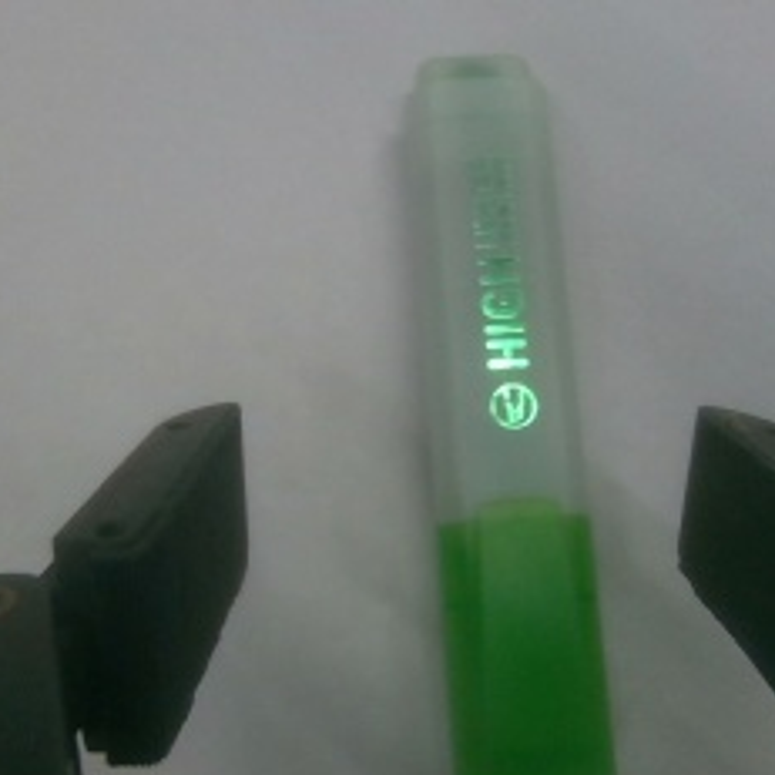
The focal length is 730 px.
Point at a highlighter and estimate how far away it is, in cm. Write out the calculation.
Pixel: (511, 441)
Opposite edges: (423, 432), (574, 418)
Size in the image = √((574 − 423)² + (432 − 418)²) = 152 px
Physical size ≈ 2.5 cm
Distance = focal length × physical size ÷ size in the image = 730 × 2.5 ÷ 152 = 12.0 cm
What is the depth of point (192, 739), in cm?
11.8
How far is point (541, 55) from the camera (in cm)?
14.5
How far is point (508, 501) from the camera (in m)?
0.114
